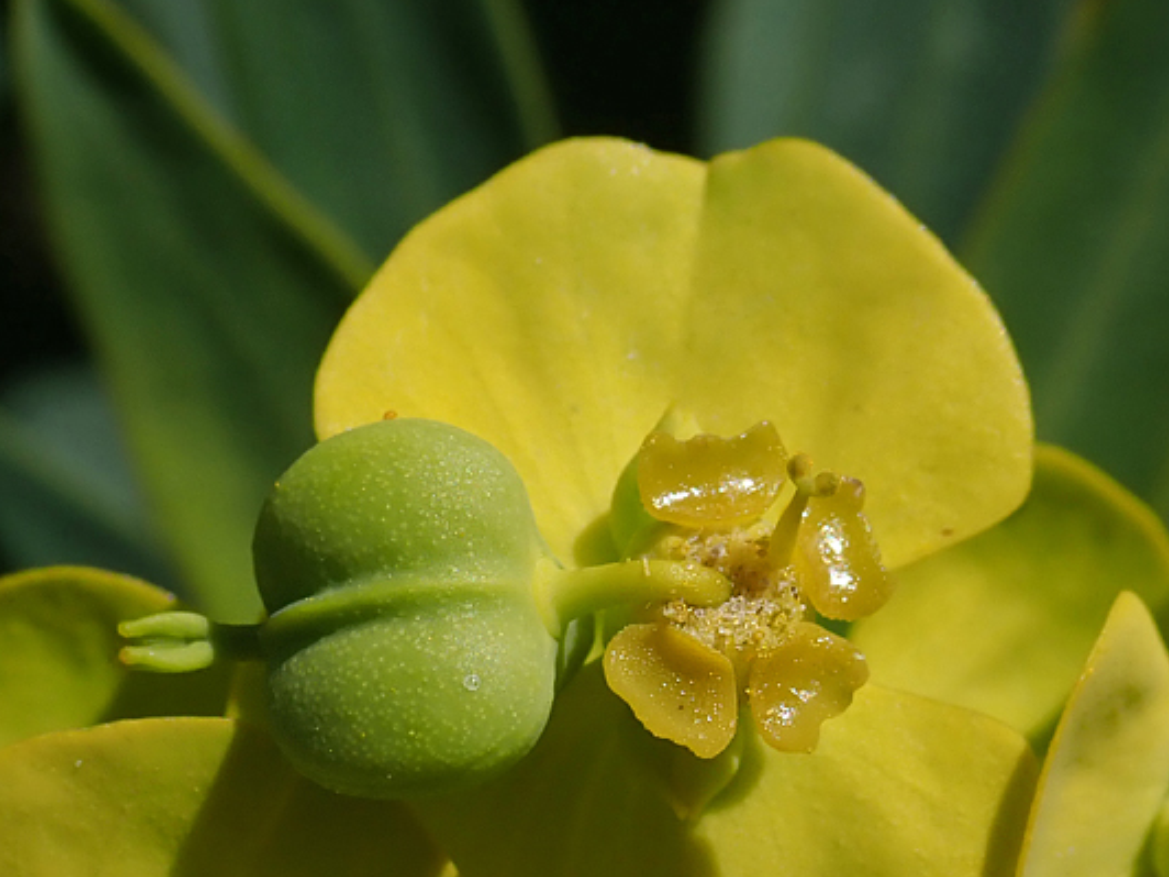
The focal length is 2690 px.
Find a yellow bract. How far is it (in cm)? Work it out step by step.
Position in the image: (693, 330)
Edge pixels: (363, 291), (1022, 383)
Size in the image = √((1022 − 363)² + (383 − 291)²) = 665 px
True size ≈ 1.0 cm
Depth = focal length × true size ÷ size in the image = 2690 × 1.0 ÷ 665 = 4.0 cm
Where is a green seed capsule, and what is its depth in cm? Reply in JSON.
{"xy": [403, 609], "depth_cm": 3.8}
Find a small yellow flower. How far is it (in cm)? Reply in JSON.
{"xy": [759, 598], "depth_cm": 4.0}
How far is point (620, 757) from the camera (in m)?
0.041
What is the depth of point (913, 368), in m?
0.042
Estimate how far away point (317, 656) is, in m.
0.038
